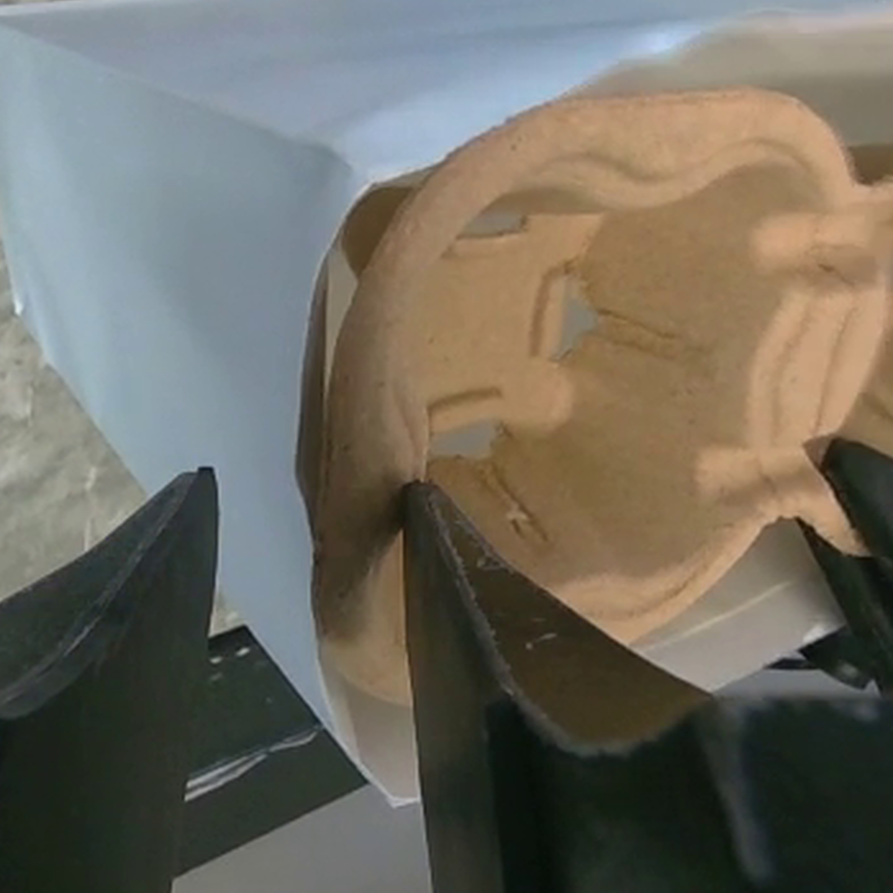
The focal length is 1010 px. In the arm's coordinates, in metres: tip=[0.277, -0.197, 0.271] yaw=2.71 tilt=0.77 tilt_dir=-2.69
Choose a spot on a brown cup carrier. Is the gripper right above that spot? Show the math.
Brown cup carrier: at (737, 250)
Going straight down, the gripper lands at: (308, 497)
Offset right in the picture ≈ 0.088 m
Offset up in the picture ≈ 0.029 m
Picture right, in the arm's axes = (cos(yaw), sin(yaw)) = (cos(2.71), sin(2.71)) = (-0.908, 0.418)
Picture up, in the arm's axes = (-sin(yaw), cos(yaw)) = (-0.418, -0.908)
Move = offset right × picture right + offset up × picture up = 0.088 × (-0.908, 0.418) + 0.029 × (-0.418, -0.908) = (-0.092, 0.010) m
New position = tip + move = (0.277, -0.197) + (-0.092, 0.010) = (0.185, -0.187) m
Length of the move = √((-0.092)² + 0.010²) = 0.093 m
Lined up (within 0.02 m)? 0.093 ≥ 0.02, so no
